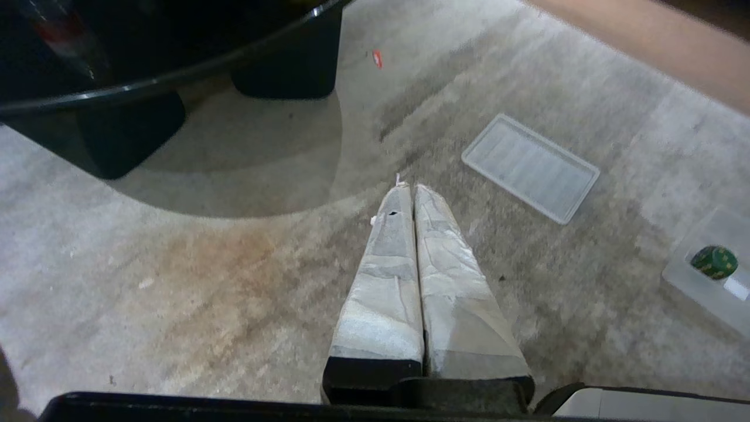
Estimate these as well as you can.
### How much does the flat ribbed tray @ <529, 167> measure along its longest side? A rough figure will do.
Best guess, 28 cm.

